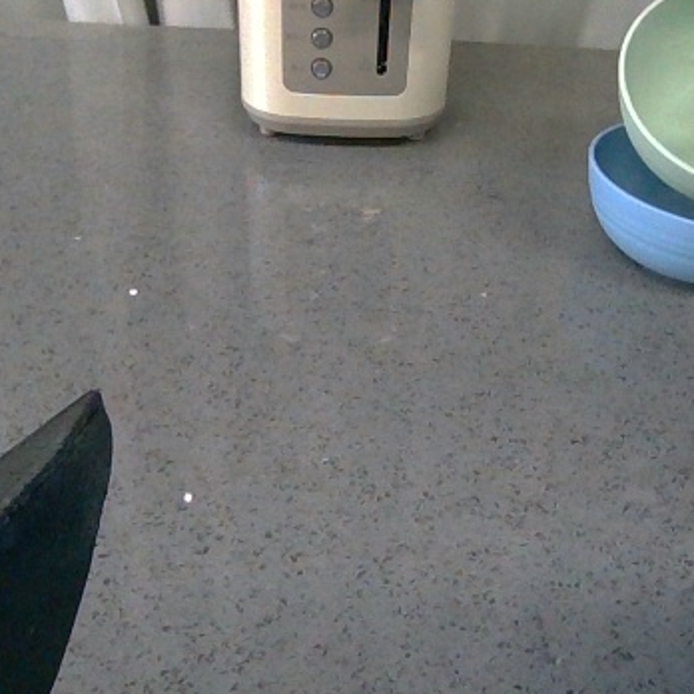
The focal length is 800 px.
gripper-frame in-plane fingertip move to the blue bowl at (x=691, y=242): 16 centimetres to the right, 13 centimetres down.
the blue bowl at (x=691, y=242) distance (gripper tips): 35 centimetres.
